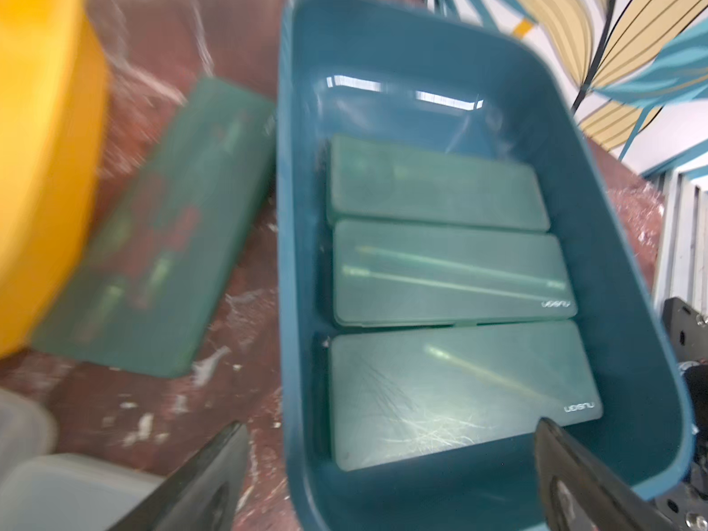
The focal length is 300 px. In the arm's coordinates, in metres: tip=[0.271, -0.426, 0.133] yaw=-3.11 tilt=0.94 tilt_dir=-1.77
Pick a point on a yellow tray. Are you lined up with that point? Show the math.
Yellow tray: pixel (42, 169)
Where the gripper would land if lowered straight down: (344, 421)
Offset right in the picture ≈ -0.148 m
Offset up in the picture ≈ 0.096 m
Picture right, in the arm's axes = (cos(yaw), sin(yaw)) = (cos(-3.11), sin(-3.11)) = (-1.000, -0.032)
Picture up, in the arm's axes = (-sin(yaw), cos(yaw)) = (0.032, -1.000)
Move = offset right * picture right + offset up * picture up = -0.148 * (-1.000, -0.032) + 0.096 * (0.032, -1.000) = (0.151, -0.091) m
New position = tip + move = (0.271, -0.426) + (0.151, -0.091) = (0.422, -0.517) m
Length of the move = sqrt(0.151^2 + (-0.091)^2) = 0.176 m
Lined up (within 0.02 m)? 0.176 >= 0.02, so no
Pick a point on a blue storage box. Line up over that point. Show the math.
Blue storage box: pixel (395, 74)
Where the gripper would land if lowered straight down: (344, 421)
Offset right in the picture ≈ 0.034 m
Offset up in the picture ≈ 0.295 m
Picture right, in the arm's axes = (cos(yaw), sin(yaw)) = (cos(-3.11), sin(-3.11)) = (-1.000, -0.032)
Picture up, in the arm's axes = (-sin(yaw), cos(yaw)) = (0.032, -1.000)
Move = offset right * picture right + offset up * picture up = 0.034 * (-1.000, -0.032) + 0.295 * (0.032, -1.000) = (-0.025, -0.296) m
New position = tip + move = (0.271, -0.426) + (-0.025, -0.296) = (0.246, -0.722) m
Length of the move = sqrt((-0.025)^2 + (-0.296)^2) = 0.297 m
Lined up to begin with (within 0.02 m)? 0.297 >= 0.02, so no
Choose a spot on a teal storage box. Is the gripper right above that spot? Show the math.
Teal storage box: pixel (403, 182)
Where the gripper would land if lowered straight down: (344, 421)
Offset right in the picture ≈ 0.038 m
Offset up in the picture ≈ 0.162 m
Picture right, in the arm's axes = (cos(yaw), sin(yaw)) = (cos(-3.11), sin(-3.11)) = (-1.000, -0.032)
Picture up, in the arm's axes = (-sin(yaw), cos(yaw)) = (0.032, -1.000)
Move = offset right * picture right + offset up * picture up = 0.038 * (-1.000, -0.032) + 0.162 * (0.032, -1.000) = (-0.033, -0.163) m
New position = tip + move = (0.271, -0.426) + (-0.033, -0.163) = (0.238, -0.589) m
Length of the move = sqrt((-0.033)^2 + (-0.163)^2) = 0.166 m
Lined up (within 0.02 m)? 0.166 >= 0.02, so no
